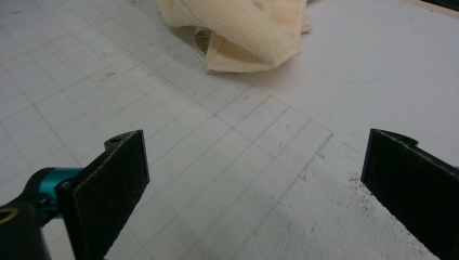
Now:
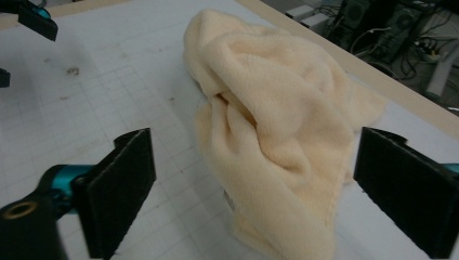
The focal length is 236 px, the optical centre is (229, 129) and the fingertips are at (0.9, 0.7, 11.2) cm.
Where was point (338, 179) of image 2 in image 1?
[296, 23]
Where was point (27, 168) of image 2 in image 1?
out of view
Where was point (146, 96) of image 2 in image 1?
[106, 3]
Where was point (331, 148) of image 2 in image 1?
[288, 1]
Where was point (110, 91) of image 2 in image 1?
[67, 3]
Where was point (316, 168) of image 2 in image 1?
[276, 16]
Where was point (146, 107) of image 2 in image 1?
[107, 9]
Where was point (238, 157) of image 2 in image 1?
out of view
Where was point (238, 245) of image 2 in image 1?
[215, 81]
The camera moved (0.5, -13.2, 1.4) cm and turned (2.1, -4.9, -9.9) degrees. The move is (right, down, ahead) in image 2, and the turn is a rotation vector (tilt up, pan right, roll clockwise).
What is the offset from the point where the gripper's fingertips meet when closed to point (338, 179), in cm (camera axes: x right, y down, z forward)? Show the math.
Match in image 1: (296, 23)
Lens distortion: small
Corrected for the turn = (296, 23) rotated by (-2.1, 4.9, 9.9) degrees = (334, 45)
Disparity in y = 45 - 179 = -134 px
Pixels from centre = 45 - 129 = -84 px
Depth = (focal length · move down - pixels from centre · move ahead) / disparity = (236 · (-13.2) - (-84) · 1.4) / (-134) = (-3115.2 - (-117.6)) / (-134) = -2997.6 / (-134) = 22.4 cm
Right of the camera = (x - centre x) · depth / focal length = (338 - 229) · 22.4 / 236 = 10.3 cm
Down from the camera = (y - centre y) · depth / focal length = (179 - 129) · 22.4 / 236 = 4.7 cm
From the fingertips = (right, down, depth) - fingertips = (10.3, 4.7, 22.4) - (0.9, 0.7, 11.2) = (9.4, 4.0, 11.2) cm
Between the fingers? no
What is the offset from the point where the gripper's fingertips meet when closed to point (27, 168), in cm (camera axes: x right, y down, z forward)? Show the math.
Match in image 1: out of view, so can't triangulate
Depth by eye ≈ 23.4 cm
Right of the camera ≈ -20.2 cm
Down from the camera ≈ 3.9 cm
From the fingertips = (right, down, depth) - fingertips = (-20.2, 3.9, 23.4) - (0.9, 0.7, 11.2) = (-21.1, 3.2, 12.2) cm
Between the fingers? no
